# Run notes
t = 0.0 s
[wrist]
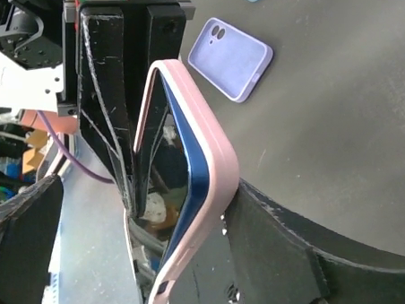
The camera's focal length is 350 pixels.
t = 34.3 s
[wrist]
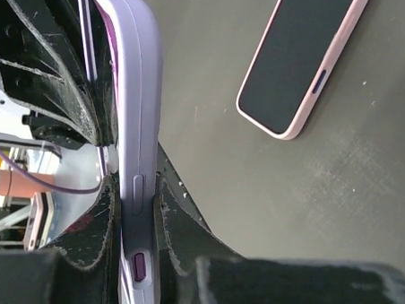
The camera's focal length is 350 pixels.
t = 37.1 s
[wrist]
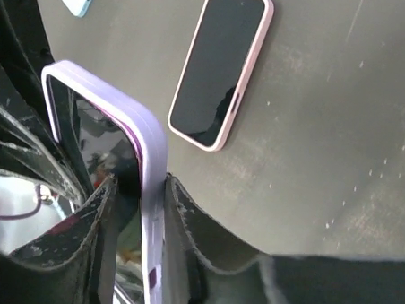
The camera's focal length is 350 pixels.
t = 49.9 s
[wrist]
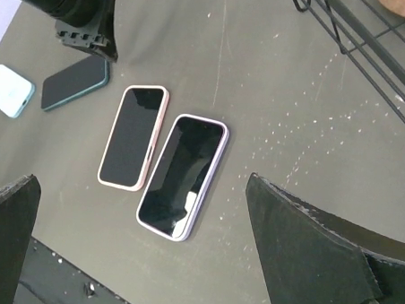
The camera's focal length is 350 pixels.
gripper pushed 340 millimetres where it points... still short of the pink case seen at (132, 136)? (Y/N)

N

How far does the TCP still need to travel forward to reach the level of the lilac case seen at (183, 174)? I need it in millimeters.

approx. 158 millimetres

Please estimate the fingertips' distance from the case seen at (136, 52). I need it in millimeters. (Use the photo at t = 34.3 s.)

approx. 73 millimetres

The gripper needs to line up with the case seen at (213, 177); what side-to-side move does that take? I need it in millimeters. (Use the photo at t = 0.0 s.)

25 millimetres to the right

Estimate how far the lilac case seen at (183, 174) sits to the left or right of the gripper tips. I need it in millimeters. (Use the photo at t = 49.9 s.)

43 millimetres to the right

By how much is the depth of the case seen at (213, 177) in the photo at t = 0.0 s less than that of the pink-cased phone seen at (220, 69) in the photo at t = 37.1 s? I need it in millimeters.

218 millimetres

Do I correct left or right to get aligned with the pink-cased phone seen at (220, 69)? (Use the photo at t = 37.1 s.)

right

